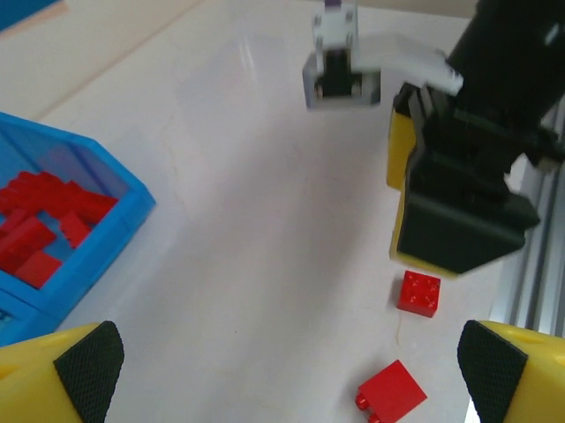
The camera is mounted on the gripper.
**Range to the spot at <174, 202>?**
It's about 0.431 m away.

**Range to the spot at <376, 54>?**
It's about 0.163 m away.

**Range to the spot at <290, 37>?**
It's about 0.645 m away.

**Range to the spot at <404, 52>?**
It's about 0.169 m away.

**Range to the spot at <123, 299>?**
It's about 0.357 m away.

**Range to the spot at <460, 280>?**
It's about 0.327 m away.

